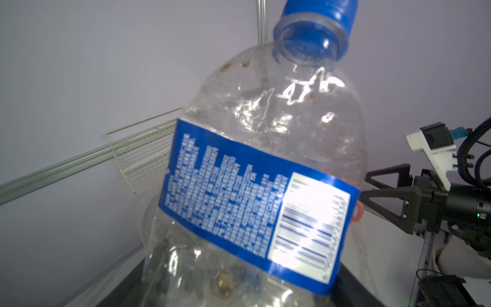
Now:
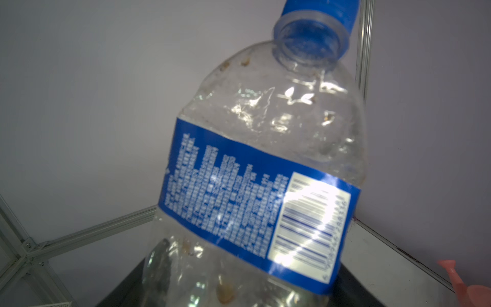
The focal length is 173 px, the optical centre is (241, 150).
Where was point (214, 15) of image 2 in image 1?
out of view
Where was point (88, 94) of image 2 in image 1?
out of view
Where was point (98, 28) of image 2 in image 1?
out of view
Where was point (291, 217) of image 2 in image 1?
moved
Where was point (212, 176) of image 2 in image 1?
moved
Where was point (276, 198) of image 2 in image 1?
moved
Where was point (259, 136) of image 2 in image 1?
moved
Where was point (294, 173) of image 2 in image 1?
moved
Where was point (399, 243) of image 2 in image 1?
hidden
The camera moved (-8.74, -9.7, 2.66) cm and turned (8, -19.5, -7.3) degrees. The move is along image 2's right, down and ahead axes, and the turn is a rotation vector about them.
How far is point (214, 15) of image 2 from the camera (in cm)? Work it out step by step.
Match in image 1: out of view, so can't triangulate
Estimated depth ≈ 47.1 cm
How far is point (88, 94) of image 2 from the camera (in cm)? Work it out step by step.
Match in image 1: out of view, so can't triangulate
Estimated depth ≈ 42.3 cm
